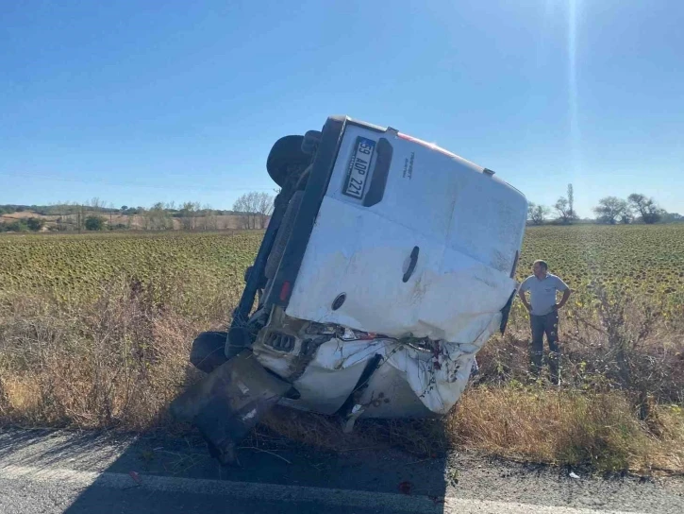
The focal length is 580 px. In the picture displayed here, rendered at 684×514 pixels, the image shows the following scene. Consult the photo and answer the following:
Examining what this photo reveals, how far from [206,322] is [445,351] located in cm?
354

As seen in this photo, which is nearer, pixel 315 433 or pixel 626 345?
pixel 315 433

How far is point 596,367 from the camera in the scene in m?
5.37

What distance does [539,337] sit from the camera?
285 inches

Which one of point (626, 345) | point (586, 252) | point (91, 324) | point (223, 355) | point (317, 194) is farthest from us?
point (586, 252)

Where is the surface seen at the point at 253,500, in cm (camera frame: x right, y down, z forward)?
(-51, 139, 331)

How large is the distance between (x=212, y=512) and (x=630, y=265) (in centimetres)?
2167

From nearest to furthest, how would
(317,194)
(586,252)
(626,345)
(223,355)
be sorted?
(317,194)
(223,355)
(626,345)
(586,252)

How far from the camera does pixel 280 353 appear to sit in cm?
365

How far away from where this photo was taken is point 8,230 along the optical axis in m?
67.2

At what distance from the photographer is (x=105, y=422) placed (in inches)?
172

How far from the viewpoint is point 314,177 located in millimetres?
3699

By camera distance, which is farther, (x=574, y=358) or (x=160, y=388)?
(x=574, y=358)

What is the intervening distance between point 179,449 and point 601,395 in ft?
10.1

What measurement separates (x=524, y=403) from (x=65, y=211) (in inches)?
3311

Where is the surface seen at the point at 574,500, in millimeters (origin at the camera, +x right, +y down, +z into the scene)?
(1304, 1365, 3261)

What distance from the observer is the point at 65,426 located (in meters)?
4.39

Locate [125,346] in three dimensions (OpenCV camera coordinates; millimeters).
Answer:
(-1928, 796, 5178)

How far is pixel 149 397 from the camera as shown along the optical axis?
454cm

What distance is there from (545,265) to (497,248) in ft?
13.0

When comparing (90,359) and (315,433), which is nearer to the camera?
(315,433)

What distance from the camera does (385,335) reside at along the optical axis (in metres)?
3.78

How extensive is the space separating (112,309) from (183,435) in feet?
7.39
